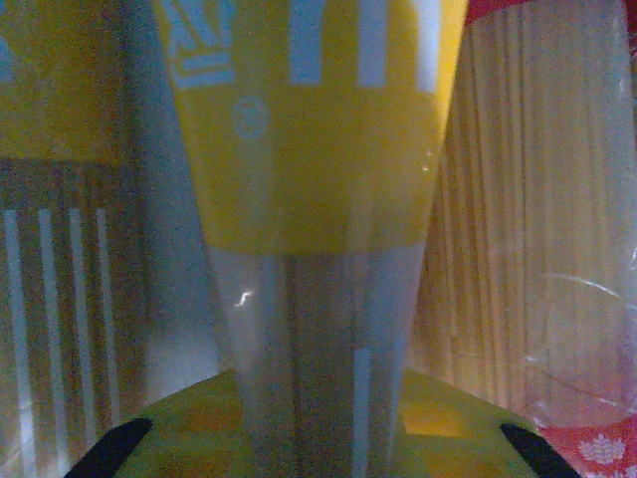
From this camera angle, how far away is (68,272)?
8.8 centimetres

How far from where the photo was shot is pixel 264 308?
5.7 cm

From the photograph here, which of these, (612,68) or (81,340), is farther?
(612,68)

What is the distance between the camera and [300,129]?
0.171 ft

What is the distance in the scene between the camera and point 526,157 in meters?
0.10

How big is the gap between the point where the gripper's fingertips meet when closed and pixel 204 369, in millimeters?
39

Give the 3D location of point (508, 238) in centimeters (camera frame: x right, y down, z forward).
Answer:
(5.1, 0.0, 10.3)

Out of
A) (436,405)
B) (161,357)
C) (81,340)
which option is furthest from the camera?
(161,357)

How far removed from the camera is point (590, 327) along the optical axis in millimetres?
107

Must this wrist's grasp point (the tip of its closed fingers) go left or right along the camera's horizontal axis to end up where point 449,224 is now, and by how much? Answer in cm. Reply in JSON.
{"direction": "right", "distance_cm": 3.3}

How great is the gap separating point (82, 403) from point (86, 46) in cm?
8.3

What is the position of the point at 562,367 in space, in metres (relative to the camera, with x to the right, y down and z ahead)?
(0.066, 0.035, 0.103)

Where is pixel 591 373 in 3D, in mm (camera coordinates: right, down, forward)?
(75, 37, 105)

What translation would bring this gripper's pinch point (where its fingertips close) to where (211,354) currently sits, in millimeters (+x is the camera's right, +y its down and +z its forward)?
(-32, -1, 18)

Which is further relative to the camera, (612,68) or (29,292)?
(612,68)

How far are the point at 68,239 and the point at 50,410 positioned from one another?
38mm

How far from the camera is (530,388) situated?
4.01 inches

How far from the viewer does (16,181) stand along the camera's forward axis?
81mm

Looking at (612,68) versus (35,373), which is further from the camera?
(612,68)

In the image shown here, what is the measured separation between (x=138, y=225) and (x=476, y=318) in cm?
9.4

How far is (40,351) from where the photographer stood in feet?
0.27

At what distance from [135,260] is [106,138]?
32 millimetres

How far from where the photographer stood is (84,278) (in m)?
0.09

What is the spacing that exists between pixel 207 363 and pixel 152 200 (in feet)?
0.16

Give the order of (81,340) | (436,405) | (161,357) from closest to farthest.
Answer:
(436,405), (81,340), (161,357)

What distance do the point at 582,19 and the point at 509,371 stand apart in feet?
0.33

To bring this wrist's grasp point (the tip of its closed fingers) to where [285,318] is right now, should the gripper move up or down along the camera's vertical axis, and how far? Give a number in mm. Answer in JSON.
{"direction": "up", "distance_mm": 23}
